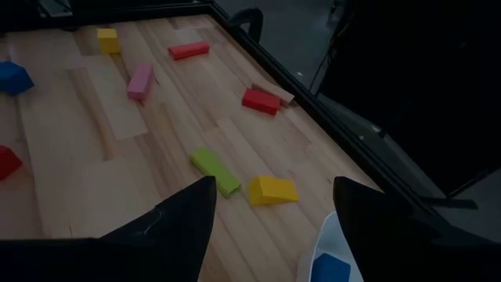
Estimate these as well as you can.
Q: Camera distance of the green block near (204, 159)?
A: Approximately 328 millimetres.
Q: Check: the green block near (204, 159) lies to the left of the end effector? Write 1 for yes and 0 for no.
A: 1
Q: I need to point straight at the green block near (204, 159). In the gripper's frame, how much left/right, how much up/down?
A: Shift 73 millimetres left and 80 millimetres down.
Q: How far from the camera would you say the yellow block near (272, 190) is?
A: Somewhere near 311 millimetres.
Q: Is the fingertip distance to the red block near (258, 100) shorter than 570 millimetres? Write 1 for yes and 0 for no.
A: 1
